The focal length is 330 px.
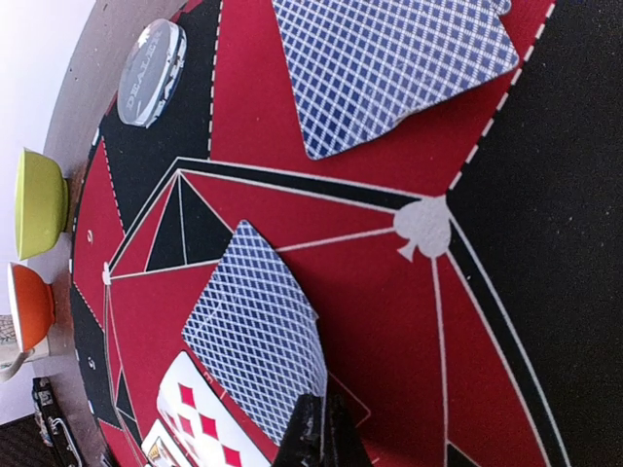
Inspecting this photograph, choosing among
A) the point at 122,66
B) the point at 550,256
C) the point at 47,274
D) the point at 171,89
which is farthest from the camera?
the point at 47,274

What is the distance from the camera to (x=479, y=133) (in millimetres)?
70

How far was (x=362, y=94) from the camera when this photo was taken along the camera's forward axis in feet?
0.269

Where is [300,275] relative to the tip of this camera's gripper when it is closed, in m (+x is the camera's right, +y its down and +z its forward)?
(-0.006, -0.041, 0.007)

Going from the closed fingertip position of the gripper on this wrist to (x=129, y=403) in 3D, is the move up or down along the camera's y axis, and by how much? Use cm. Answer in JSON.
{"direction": "down", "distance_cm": 6.4}

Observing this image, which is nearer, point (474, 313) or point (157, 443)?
point (474, 313)

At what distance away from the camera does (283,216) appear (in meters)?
0.102

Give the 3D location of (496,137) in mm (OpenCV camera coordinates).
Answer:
(42, -22, 67)

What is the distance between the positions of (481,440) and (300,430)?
4.8cm

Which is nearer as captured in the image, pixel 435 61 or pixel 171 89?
pixel 435 61

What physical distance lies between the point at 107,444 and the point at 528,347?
360mm

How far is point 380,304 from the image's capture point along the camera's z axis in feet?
0.278

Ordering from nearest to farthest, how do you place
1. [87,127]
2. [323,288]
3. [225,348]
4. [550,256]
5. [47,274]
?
1. [550,256]
2. [323,288]
3. [225,348]
4. [87,127]
5. [47,274]

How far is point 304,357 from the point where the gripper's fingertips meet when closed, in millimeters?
18

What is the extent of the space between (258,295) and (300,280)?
16 mm

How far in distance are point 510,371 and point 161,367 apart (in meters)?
0.158

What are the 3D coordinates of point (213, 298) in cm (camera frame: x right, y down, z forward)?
(-3.8, 2.5, 11.8)

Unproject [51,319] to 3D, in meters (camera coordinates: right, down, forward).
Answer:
(-0.339, 0.114, 0.319)

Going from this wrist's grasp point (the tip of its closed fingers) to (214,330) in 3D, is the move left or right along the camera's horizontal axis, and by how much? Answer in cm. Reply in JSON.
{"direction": "left", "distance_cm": 4.0}

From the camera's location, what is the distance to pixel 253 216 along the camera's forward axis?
0.109 metres

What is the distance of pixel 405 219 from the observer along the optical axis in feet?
0.265

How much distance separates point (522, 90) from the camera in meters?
0.063

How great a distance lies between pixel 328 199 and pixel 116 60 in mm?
227

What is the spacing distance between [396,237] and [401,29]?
55mm

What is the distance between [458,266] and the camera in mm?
73

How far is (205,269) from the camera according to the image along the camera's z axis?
0.125 metres

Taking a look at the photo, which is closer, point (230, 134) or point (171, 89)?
point (230, 134)
